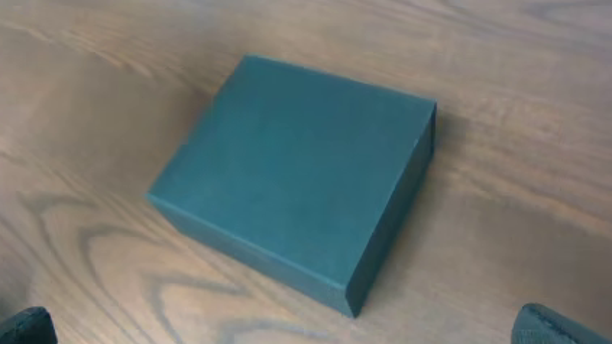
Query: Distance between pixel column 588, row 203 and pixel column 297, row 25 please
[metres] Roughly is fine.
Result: 0.39 metres
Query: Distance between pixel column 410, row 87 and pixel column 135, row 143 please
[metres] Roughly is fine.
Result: 0.33 metres
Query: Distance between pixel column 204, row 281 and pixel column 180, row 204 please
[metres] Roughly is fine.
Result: 0.09 metres
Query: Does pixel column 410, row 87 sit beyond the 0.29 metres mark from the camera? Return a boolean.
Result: true
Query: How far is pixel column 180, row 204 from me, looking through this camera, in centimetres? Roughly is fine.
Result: 41 centimetres
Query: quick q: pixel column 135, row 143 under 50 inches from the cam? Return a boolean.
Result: true
